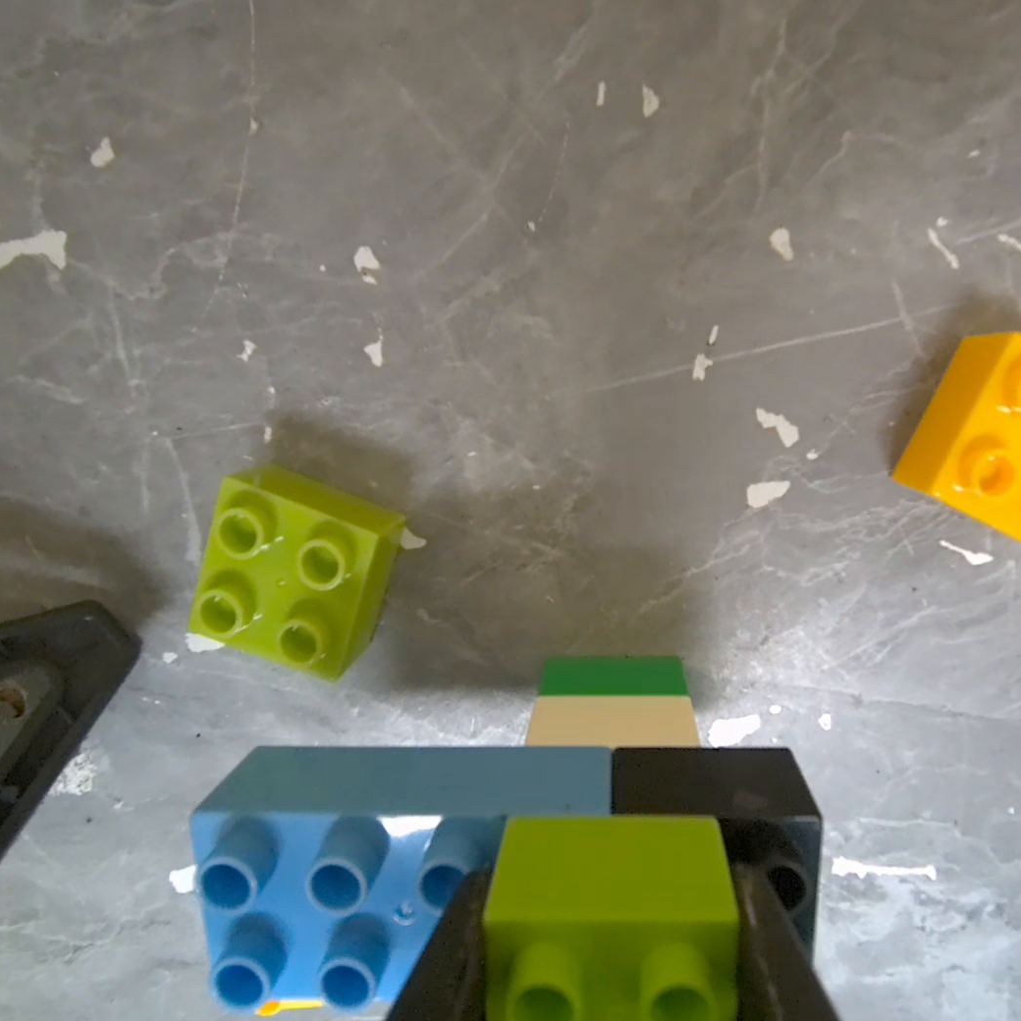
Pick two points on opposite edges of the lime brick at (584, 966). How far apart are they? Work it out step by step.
Actual size ≈ 2.7 cm
Endpoints: (487, 966), (735, 966)
Size in the image = 735 - 487 = 248 px
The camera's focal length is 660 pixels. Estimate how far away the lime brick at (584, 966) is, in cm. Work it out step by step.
Distance = focal length * actual size / size in the image = 660 * 2.7 / 248 = 7.2 cm
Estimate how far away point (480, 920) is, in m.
0.08
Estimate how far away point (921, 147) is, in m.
0.13
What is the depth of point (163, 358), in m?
0.13
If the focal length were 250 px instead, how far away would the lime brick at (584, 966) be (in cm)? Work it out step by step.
Distance = focal length * actual size / size in the image = 250 * 2.7 / 248 = 2.7 cm
